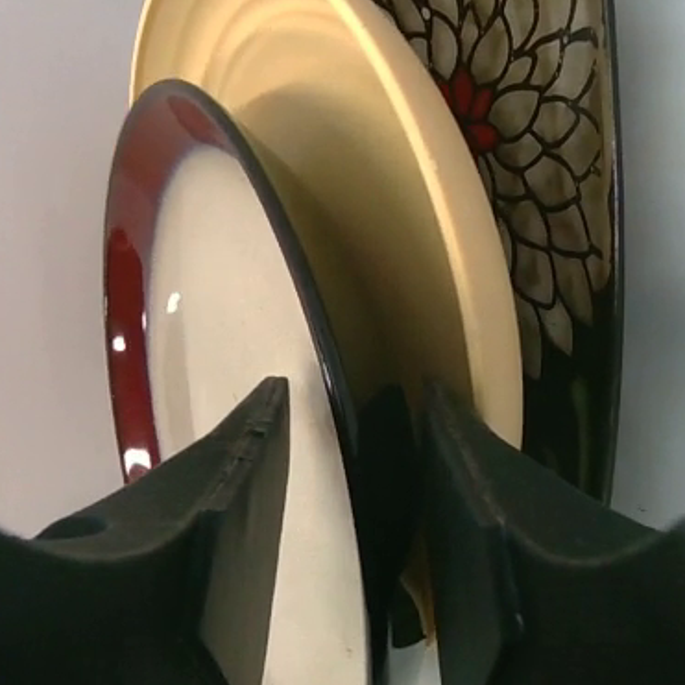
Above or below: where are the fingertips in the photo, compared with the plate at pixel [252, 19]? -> below
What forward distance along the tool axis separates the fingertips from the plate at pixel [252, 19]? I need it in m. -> 0.091 meters
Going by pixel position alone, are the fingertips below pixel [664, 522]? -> no
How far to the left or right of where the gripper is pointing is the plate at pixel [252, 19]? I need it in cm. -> left 2.7 centimeters
